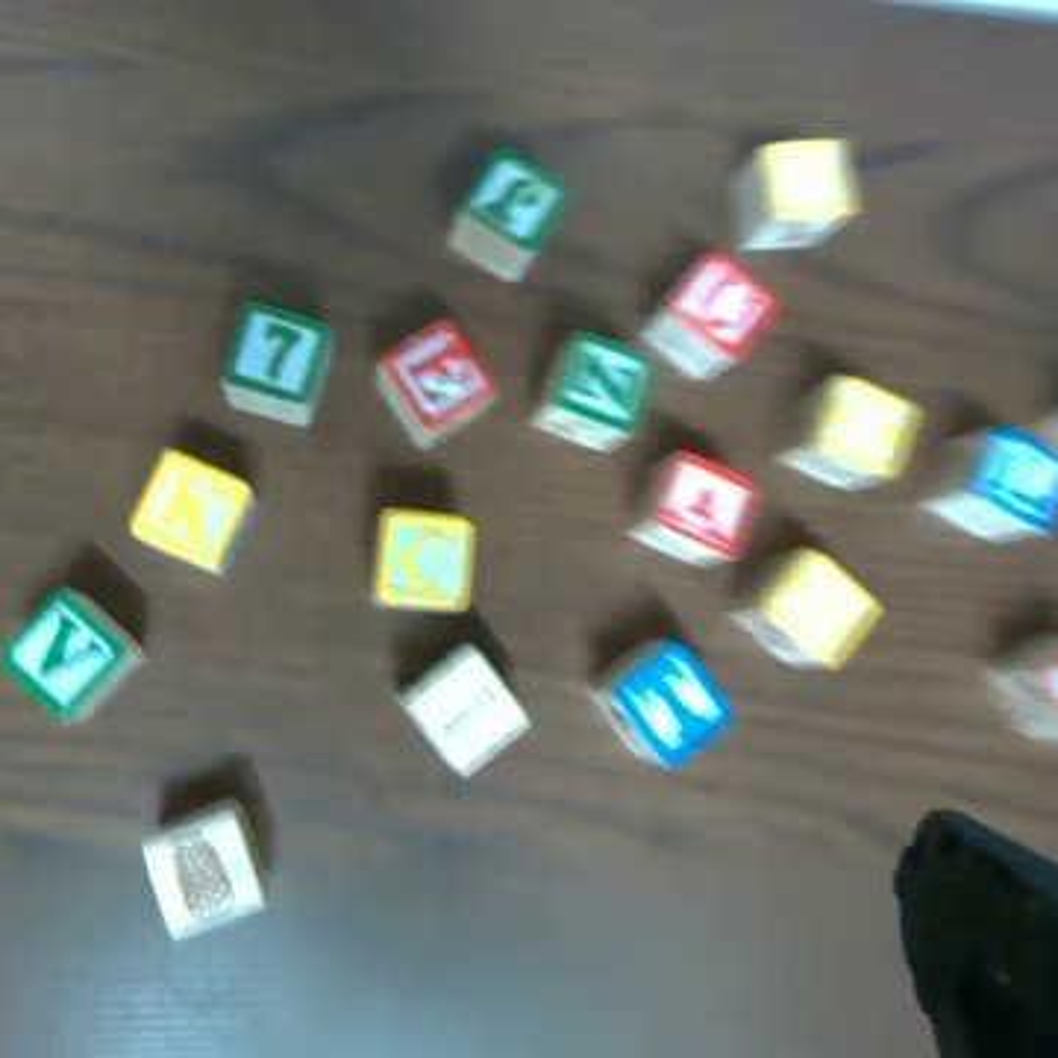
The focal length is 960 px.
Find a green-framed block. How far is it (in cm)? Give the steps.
Position in the image: (74, 656)
Edge pixels: (33, 616), (109, 693)
Size in pixels = √((109 - 33)² + (693 - 616)²) = 108 px
Physical size ≈ 3.4 cm
Distance from the camera = focal length · physical size / size in pixels = 960 · 3.4 / 108 = 30.2 cm
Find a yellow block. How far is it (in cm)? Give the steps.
Position in the image: (427, 542)
Edge pixels: (376, 556), (470, 564)
Size in pixels = √((470 - 376)² + (564 - 556)²) = 94 px
Physical size ≈ 3.1 cm
Distance from the camera = focal length · physical size / size in pixels = 960 · 3.1 / 94 = 31.7 cm
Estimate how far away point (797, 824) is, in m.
0.35
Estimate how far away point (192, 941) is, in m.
0.32
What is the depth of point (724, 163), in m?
0.39
